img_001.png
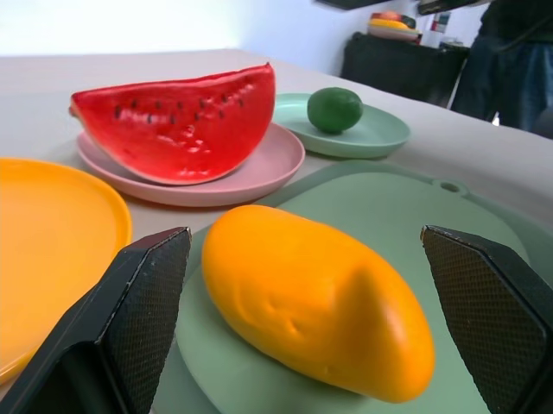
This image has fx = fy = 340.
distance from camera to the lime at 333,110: 15 inches
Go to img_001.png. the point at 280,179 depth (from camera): 11 inches
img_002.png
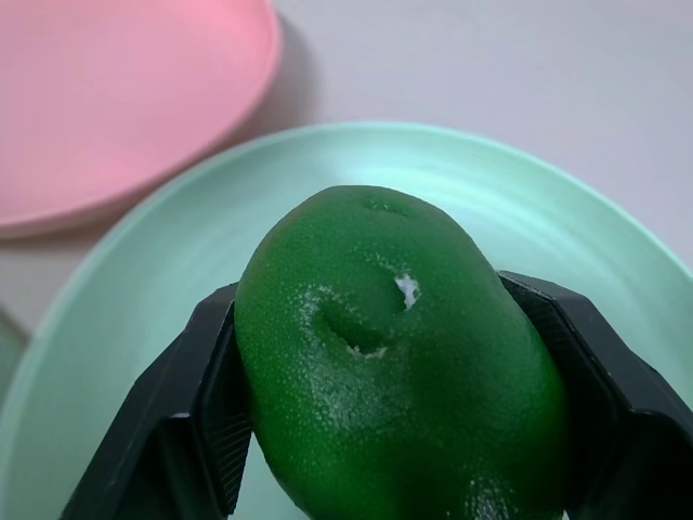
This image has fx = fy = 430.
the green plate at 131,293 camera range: 5 inches
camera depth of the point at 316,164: 6 inches
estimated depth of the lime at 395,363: 2 inches
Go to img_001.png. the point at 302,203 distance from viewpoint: 11 inches
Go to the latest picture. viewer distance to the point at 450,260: 3 inches
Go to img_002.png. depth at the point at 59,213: 6 inches
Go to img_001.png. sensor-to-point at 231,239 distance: 6 inches
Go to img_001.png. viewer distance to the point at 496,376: 3 inches
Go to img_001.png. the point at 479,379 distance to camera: 3 inches
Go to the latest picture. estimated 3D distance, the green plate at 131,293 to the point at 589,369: 5 inches
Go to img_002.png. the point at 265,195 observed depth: 6 inches
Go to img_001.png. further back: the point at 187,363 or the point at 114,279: the point at 187,363
